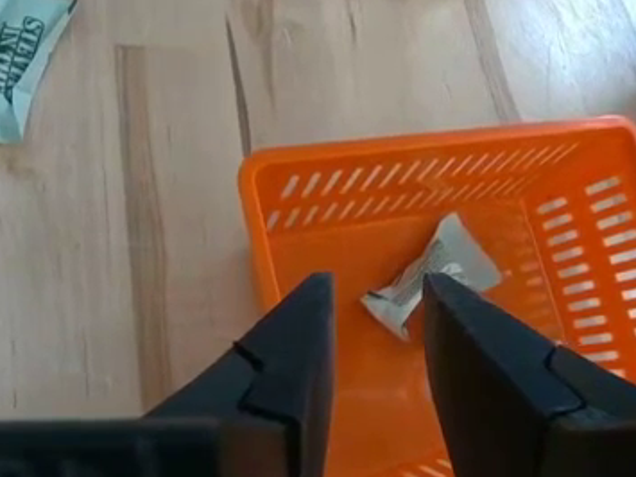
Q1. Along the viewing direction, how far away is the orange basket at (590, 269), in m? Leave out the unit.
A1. 0.231

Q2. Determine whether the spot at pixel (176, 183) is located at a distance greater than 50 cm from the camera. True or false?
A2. false

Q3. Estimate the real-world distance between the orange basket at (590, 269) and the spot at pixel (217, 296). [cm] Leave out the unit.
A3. 14.6

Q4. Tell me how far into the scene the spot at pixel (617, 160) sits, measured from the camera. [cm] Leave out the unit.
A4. 21.4

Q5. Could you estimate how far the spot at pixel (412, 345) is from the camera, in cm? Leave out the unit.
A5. 21.9

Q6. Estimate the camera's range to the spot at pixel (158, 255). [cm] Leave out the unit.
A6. 20.2

